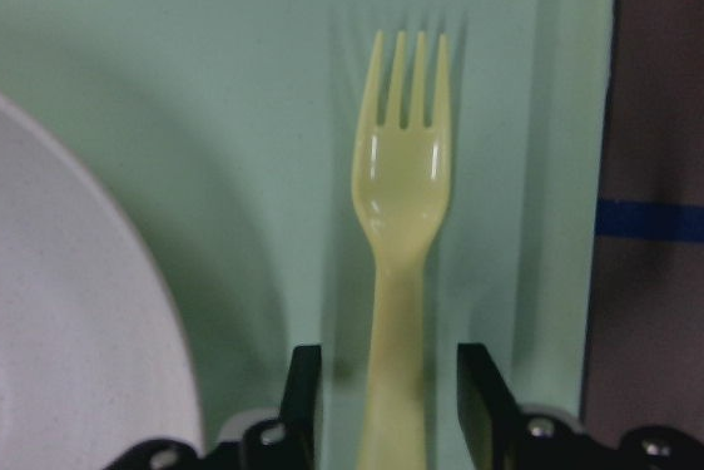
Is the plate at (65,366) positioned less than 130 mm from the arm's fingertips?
yes
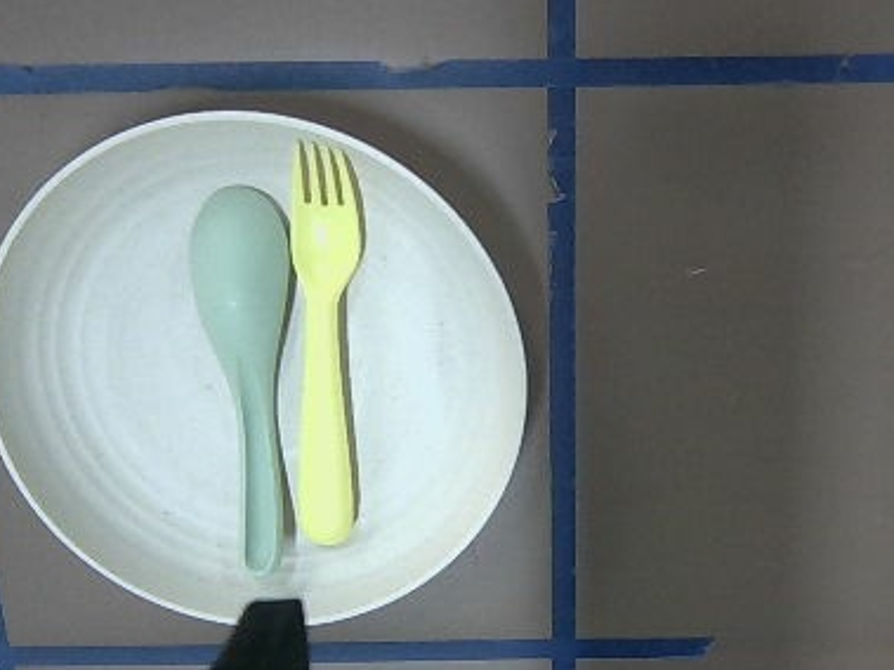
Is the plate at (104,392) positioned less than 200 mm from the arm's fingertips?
no
